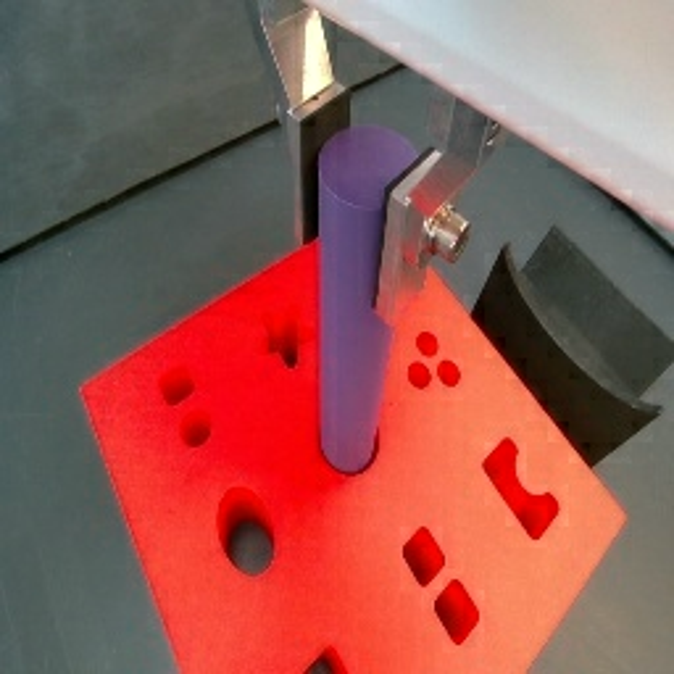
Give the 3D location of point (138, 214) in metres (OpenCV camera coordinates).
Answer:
(-0.169, -0.084, 0.364)

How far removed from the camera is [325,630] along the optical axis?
19.6cm

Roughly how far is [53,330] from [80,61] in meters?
0.170

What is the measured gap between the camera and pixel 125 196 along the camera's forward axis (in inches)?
14.62

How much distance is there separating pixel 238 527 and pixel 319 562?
6.8cm

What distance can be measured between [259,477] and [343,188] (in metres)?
0.142

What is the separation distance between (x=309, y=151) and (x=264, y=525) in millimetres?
170

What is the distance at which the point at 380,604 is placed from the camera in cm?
20.3

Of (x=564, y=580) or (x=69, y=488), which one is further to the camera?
(x=69, y=488)

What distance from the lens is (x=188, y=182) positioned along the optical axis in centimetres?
38.5

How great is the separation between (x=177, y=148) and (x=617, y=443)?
40.0cm

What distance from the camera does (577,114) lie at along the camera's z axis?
0.201 feet

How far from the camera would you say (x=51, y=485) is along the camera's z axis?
26.2 cm

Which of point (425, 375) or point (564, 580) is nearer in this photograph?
point (564, 580)

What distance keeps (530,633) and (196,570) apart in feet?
0.547

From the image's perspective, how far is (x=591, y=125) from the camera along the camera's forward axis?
0.199 feet

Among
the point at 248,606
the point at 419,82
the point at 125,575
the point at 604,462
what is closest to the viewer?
the point at 248,606

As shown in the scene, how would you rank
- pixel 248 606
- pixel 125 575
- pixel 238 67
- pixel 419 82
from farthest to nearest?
pixel 419 82, pixel 238 67, pixel 125 575, pixel 248 606

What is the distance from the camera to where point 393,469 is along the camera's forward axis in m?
0.233

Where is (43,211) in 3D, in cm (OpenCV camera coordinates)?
(-23.8, -8.0, 34.0)

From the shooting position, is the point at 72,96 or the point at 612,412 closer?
the point at 612,412

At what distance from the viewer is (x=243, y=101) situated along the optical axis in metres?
0.409

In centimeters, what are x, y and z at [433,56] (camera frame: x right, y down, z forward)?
(1.8, -3.7, 7.1)
